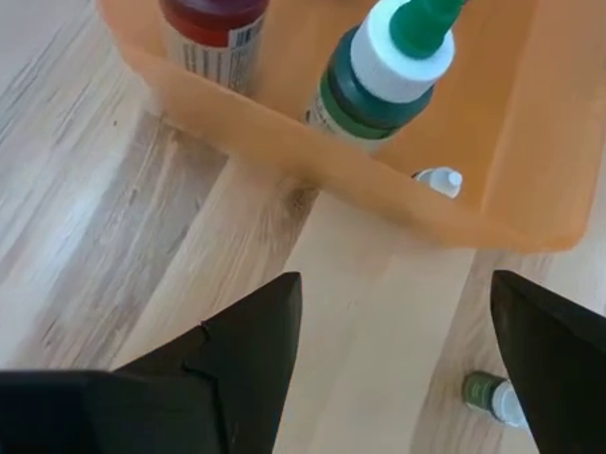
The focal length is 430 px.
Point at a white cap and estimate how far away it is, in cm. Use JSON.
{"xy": [398, 78], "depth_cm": 11.9}
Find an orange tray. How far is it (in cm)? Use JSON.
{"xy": [510, 126], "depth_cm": 25.0}
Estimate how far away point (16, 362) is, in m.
0.158
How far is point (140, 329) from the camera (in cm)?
17.2
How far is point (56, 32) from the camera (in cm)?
18.1
